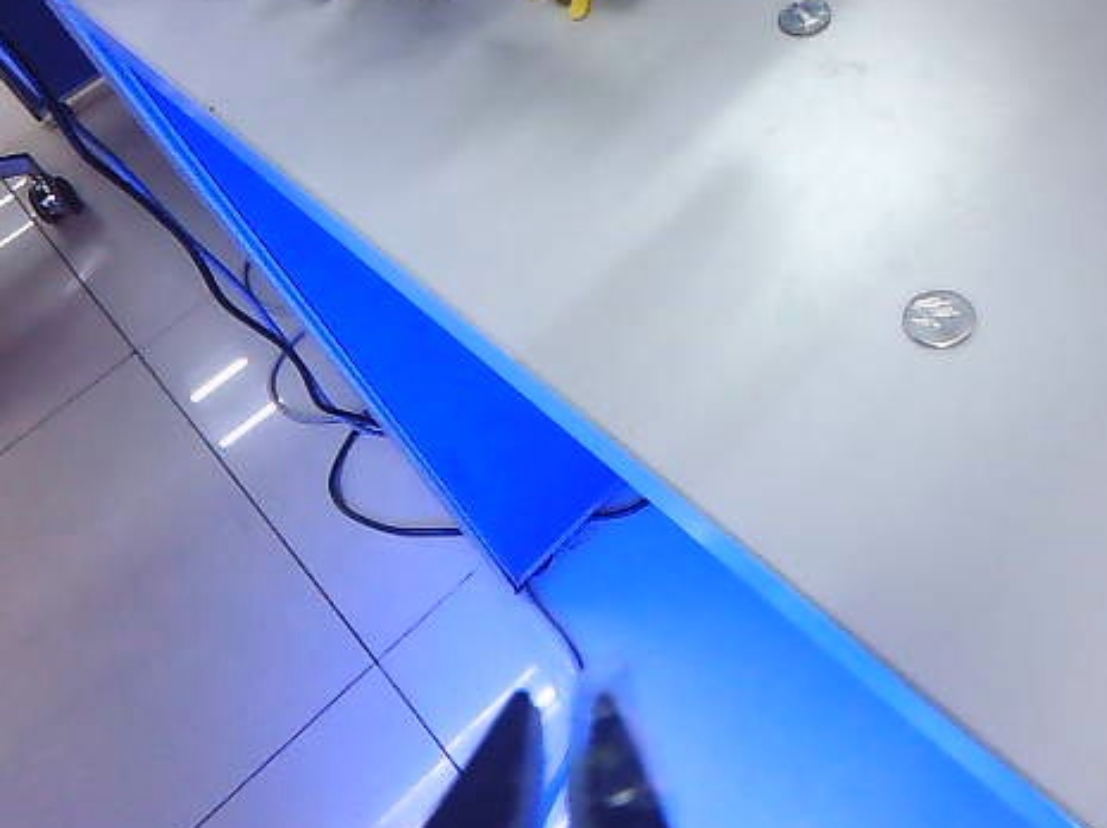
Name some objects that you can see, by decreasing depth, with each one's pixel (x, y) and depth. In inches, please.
1. black chair caster: [51, 198], 65.2 in
2. silver coin: [941, 320], 11.5 in

